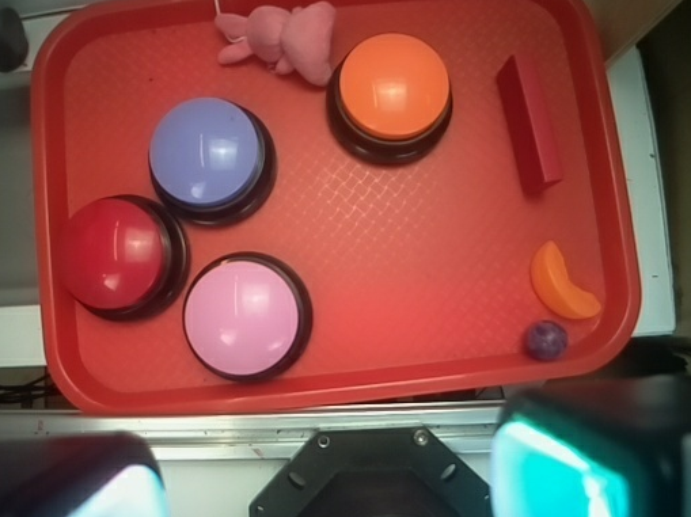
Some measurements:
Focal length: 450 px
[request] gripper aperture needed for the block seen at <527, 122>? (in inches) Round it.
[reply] 1
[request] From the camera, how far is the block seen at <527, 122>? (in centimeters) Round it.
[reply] 29
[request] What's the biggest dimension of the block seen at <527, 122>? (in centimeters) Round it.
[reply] 9
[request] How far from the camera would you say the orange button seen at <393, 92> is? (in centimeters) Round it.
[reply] 28
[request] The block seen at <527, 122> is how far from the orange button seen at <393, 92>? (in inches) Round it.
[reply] 4
